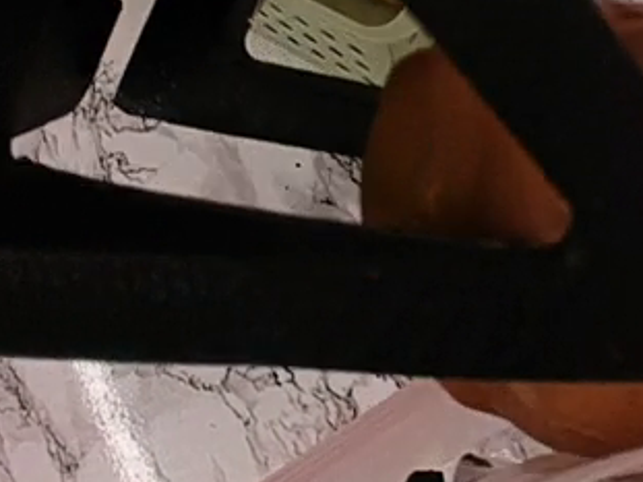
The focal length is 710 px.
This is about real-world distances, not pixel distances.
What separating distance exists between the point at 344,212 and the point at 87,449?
0.557 ft

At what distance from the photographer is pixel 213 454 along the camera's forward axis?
1.029 feet

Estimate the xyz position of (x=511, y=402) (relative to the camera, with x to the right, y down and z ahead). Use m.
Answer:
(0.019, 0.017, 0.069)

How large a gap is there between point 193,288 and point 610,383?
35mm

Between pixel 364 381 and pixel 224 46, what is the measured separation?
219 millimetres

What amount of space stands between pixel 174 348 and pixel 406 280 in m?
0.017

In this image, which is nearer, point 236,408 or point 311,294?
point 311,294

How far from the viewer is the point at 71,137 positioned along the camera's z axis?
374 mm

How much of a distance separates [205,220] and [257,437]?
0.898 feet

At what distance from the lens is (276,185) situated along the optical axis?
1.119ft

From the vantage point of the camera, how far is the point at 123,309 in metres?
0.048

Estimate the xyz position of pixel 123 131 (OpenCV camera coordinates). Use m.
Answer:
(-0.106, -0.055, 0.368)

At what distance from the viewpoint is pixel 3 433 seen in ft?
1.107

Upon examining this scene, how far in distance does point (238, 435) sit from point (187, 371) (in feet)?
0.125

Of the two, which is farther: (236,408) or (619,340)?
(236,408)

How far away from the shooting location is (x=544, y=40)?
0.140ft

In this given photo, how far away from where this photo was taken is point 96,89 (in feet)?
1.244

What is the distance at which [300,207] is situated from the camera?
335 millimetres

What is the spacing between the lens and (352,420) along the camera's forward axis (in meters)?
0.304

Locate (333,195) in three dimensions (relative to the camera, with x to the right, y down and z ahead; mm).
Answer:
(6, -21, 334)

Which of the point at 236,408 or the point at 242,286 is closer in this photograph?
the point at 242,286
